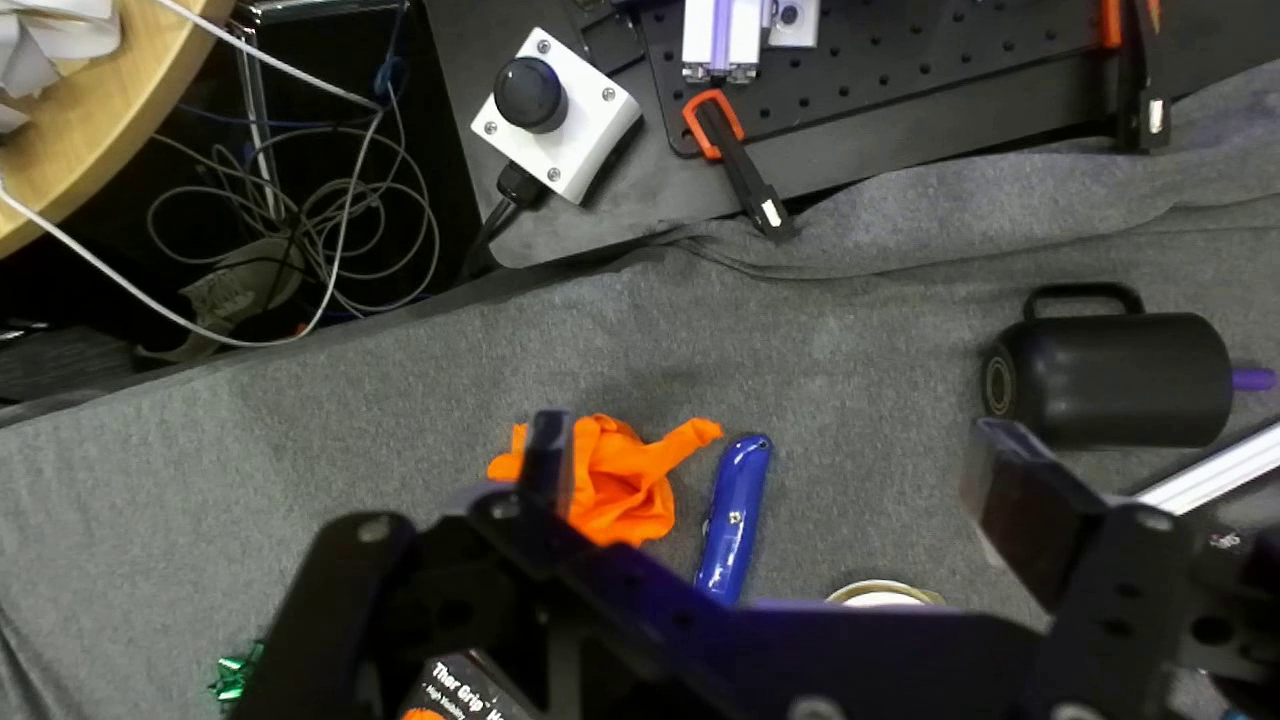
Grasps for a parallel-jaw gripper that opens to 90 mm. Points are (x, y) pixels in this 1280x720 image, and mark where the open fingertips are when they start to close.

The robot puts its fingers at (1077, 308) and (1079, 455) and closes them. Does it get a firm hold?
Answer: Yes

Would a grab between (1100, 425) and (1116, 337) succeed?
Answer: No

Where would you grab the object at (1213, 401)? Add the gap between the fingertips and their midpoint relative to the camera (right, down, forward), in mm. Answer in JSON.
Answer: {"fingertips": [[1099, 455], [1105, 306]], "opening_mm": 90, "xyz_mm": [277, 11, 440]}

